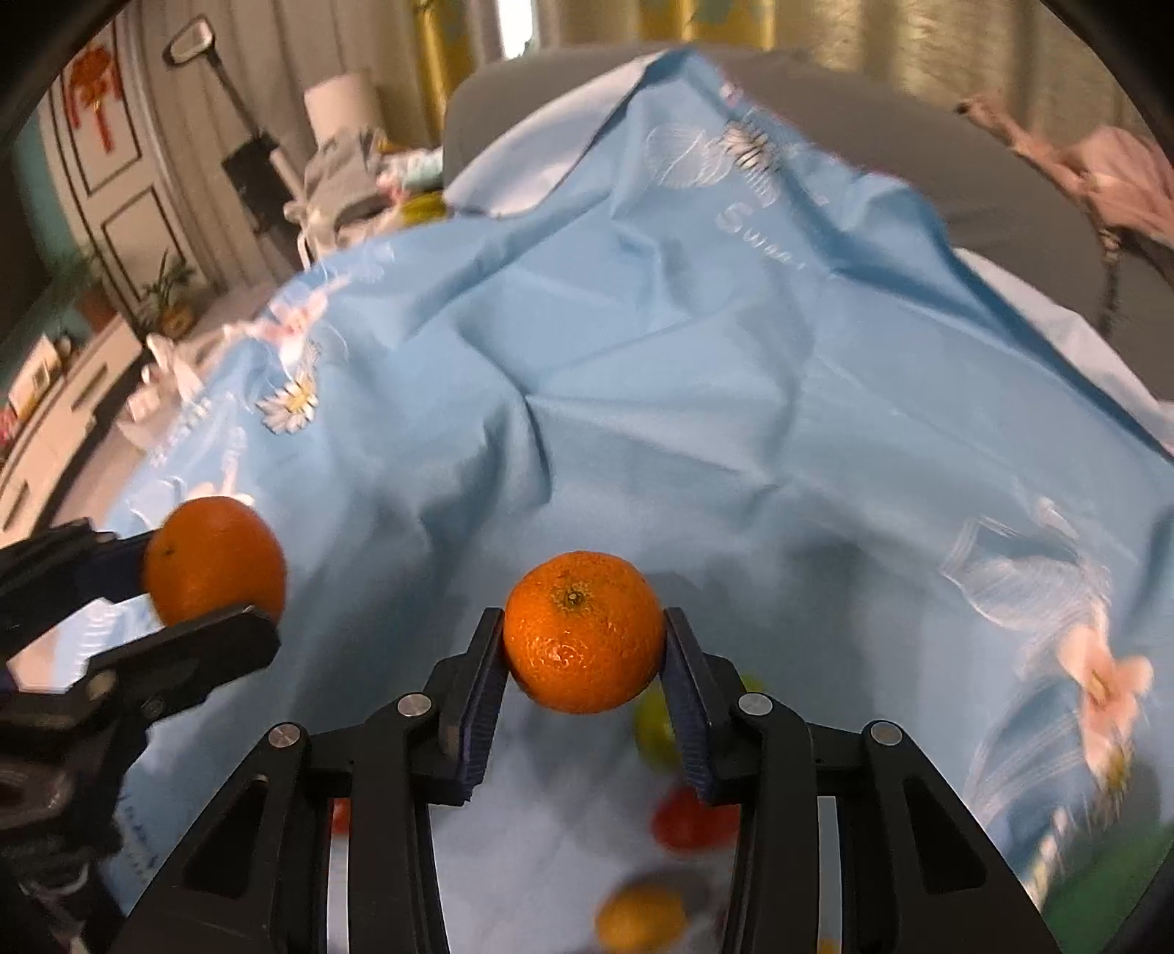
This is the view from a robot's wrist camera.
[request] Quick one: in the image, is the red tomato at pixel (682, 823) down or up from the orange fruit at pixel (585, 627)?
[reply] down
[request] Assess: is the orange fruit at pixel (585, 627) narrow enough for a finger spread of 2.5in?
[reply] yes
